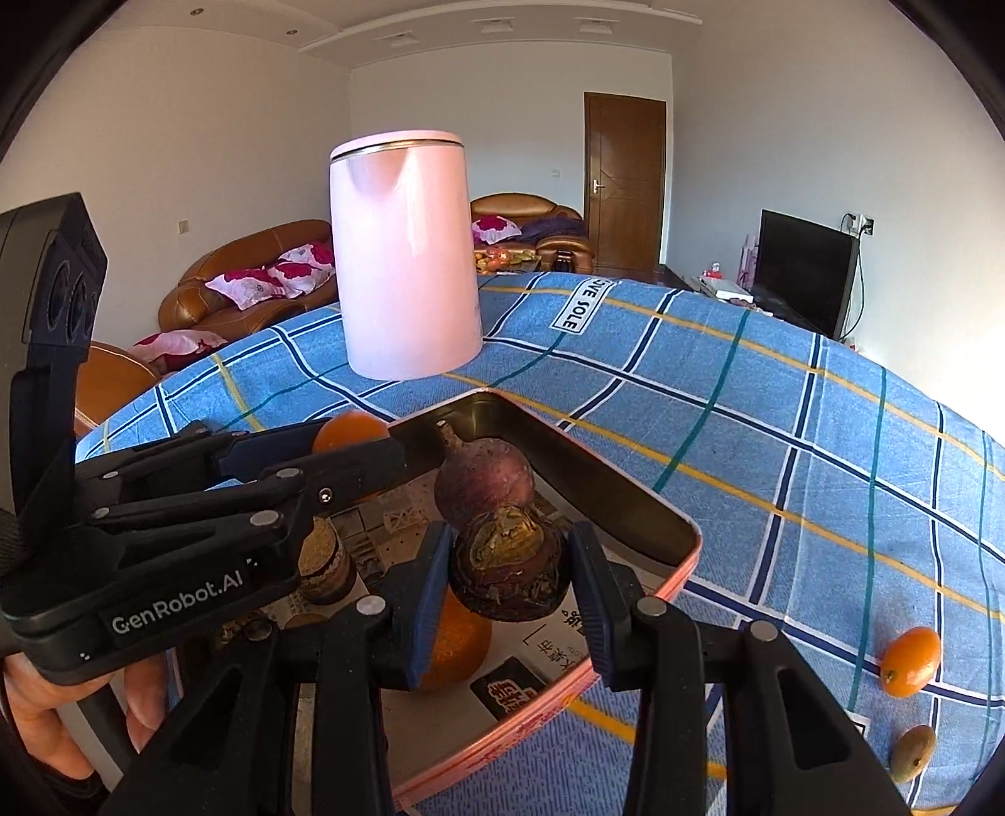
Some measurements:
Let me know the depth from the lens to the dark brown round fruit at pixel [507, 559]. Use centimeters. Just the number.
10.4
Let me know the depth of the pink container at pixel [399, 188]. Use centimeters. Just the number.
24.2
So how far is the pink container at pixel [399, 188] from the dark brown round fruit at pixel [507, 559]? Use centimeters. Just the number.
27.3
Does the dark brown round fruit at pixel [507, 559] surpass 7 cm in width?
nope
